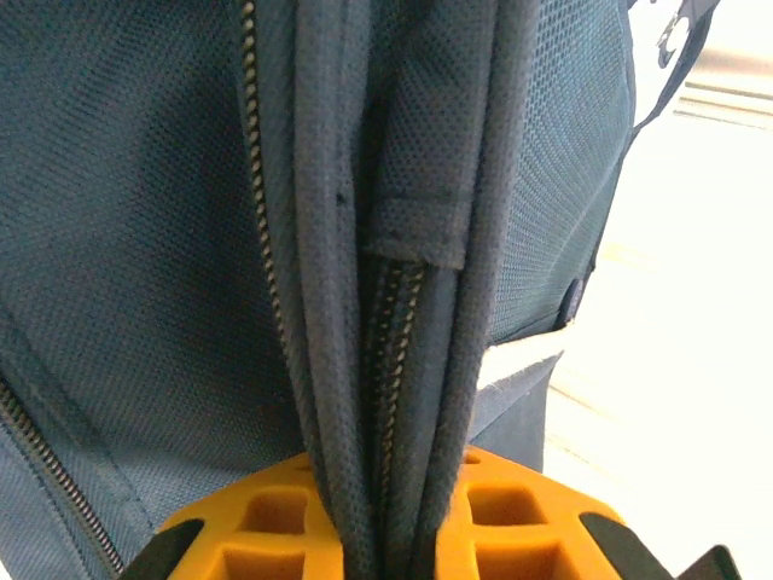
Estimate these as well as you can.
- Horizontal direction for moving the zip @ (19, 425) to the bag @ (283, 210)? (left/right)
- Right
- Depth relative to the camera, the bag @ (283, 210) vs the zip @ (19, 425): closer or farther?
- Closer
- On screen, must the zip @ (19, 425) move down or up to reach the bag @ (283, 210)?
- Up
